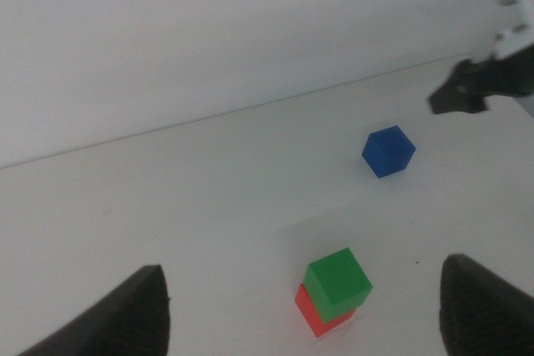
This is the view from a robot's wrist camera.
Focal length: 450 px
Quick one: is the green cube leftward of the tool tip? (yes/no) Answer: No.
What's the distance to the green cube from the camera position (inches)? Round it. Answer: 18 inches.
